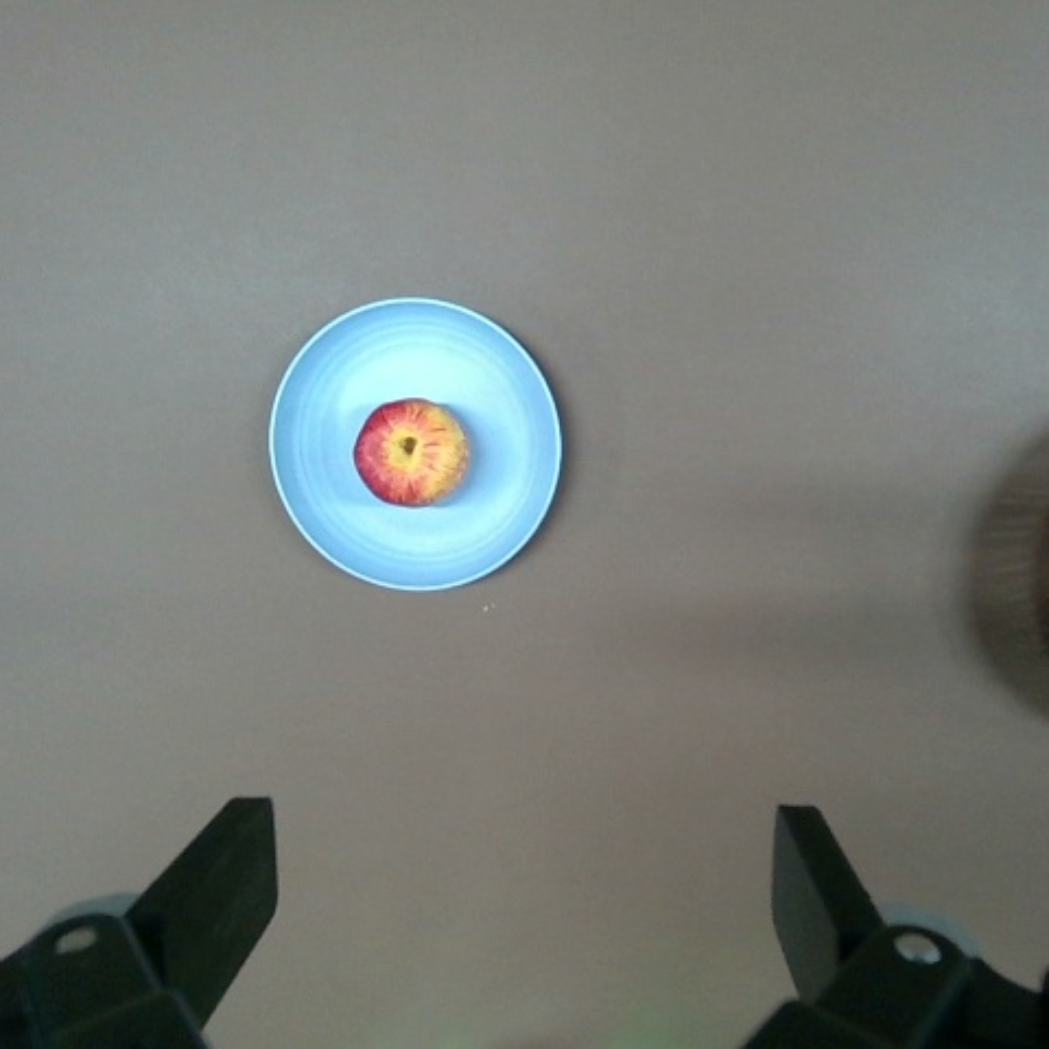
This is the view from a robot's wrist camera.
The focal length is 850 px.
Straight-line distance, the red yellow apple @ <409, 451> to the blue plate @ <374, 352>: 8.8 centimetres.
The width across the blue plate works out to 19.7 centimetres.
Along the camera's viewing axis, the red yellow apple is 53.7 centimetres out.
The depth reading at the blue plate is 57.8 centimetres.
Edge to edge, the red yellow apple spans 7.2 centimetres.
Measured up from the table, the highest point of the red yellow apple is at 6.5 centimetres.
